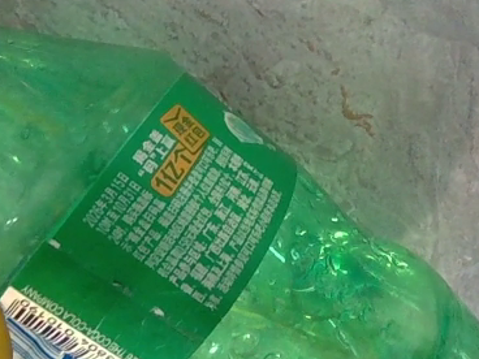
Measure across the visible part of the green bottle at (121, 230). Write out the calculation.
Actual span ~ 5.2 cm
Edges: (39, 333), (221, 106)
Span in pixels = sqrt((221 - 39)**2 + (333 - 106)**2) = 291 px
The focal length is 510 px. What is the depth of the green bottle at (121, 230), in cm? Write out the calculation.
Distance from the camera = focal length * actual span / span in pixels = 510 * 5.2 / 291 = 9.1 cm
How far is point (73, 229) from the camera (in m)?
0.082
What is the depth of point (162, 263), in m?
0.084
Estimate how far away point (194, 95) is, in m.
0.096
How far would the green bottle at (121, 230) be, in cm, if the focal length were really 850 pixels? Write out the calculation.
Distance from the camera = focal length * actual span / span in pixels = 850 * 5.2 / 291 = 15.2 cm
